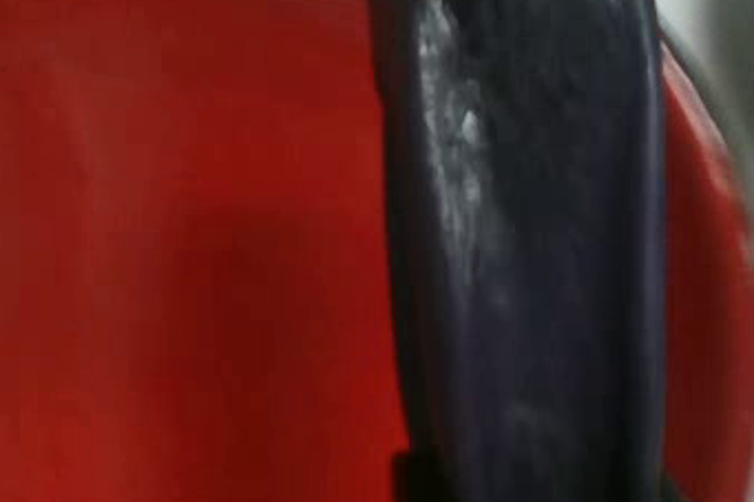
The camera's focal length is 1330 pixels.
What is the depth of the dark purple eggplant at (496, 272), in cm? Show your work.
True span ~ 3.1 cm
Opposite edges: (392, 279), (664, 262)
Span in pixels = sqrt((664 - 392)**2 + (279 - 262)**2) = 273 px
Distance from the camera = focal length * true span / span in pixels = 1330 * 3.1 / 273 = 15.1 cm
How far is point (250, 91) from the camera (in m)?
0.305
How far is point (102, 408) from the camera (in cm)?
29.8
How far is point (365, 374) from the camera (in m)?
0.298
